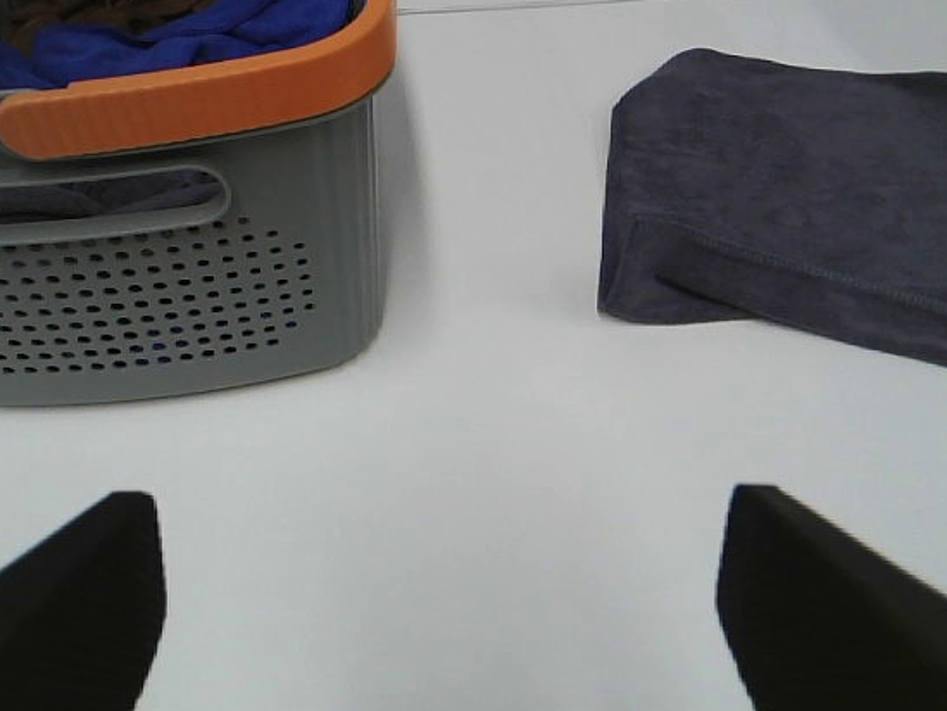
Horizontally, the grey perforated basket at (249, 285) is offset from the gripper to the left.
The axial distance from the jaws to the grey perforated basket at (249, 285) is 26.2cm.
